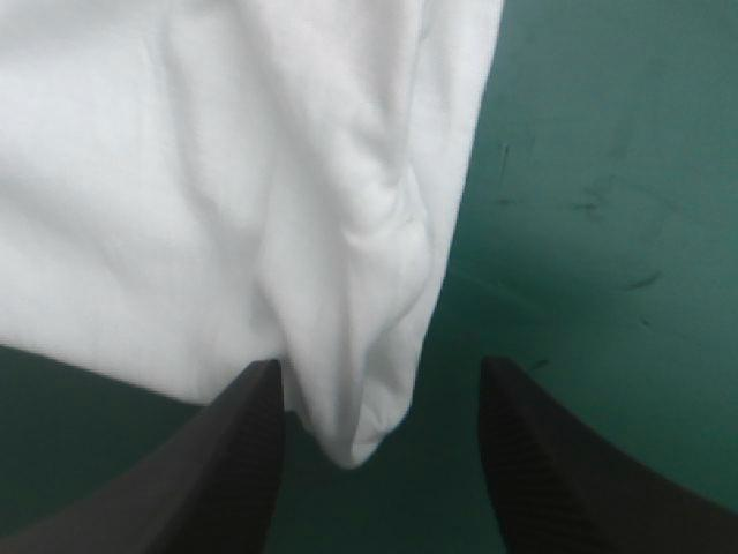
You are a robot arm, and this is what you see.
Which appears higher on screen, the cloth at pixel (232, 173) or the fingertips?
the cloth at pixel (232, 173)
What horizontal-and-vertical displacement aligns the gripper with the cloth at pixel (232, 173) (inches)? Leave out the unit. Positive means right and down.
-1.4, -1.6
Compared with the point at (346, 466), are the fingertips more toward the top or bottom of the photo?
top
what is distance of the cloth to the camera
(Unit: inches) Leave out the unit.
5.5
